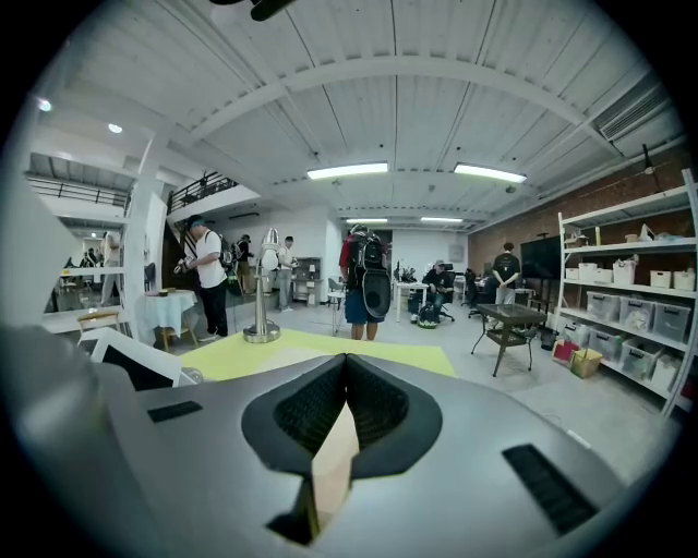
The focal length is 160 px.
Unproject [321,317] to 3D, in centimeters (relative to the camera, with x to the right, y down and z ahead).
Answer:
(-58.0, 87.3, 331.8)

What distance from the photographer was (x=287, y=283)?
3450mm

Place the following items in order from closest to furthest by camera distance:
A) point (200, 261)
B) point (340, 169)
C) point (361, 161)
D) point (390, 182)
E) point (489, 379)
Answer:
point (489, 379) → point (200, 261) → point (340, 169) → point (361, 161) → point (390, 182)

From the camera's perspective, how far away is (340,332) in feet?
8.552

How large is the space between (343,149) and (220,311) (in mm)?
2917

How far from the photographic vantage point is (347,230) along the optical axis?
5749mm

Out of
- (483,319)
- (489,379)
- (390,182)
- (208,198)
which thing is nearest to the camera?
(489,379)

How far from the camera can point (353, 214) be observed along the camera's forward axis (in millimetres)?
4935

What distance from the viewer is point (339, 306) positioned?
156.79 inches

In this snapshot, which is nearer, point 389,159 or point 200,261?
point 200,261

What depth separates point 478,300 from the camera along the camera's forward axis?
328.9 centimetres

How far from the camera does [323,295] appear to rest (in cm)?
442.7

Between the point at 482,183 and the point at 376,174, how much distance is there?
2.224 metres

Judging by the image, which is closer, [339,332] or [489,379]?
[489,379]

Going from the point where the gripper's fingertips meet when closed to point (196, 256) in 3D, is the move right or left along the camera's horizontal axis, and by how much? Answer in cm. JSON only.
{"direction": "left", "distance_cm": 188.6}

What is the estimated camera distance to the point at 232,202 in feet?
11.685

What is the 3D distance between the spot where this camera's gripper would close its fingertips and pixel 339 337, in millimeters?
2494

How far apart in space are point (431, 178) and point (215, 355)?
382.1 centimetres

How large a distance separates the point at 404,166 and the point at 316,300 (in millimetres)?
3565

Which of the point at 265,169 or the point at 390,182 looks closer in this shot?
the point at 265,169

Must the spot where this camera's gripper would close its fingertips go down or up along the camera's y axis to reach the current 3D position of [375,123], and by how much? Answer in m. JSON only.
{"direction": "up", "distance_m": 1.980}

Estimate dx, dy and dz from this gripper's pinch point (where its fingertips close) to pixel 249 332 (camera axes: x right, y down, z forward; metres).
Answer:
(-0.384, 0.172, 0.461)

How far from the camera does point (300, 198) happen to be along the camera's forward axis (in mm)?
4103

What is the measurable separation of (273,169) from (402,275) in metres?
3.476

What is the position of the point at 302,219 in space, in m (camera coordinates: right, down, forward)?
(-1.295, -1.561, 4.357)

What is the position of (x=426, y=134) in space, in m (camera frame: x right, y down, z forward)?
(1.053, -1.913, 1.697)

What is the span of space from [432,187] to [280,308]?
4.318 meters
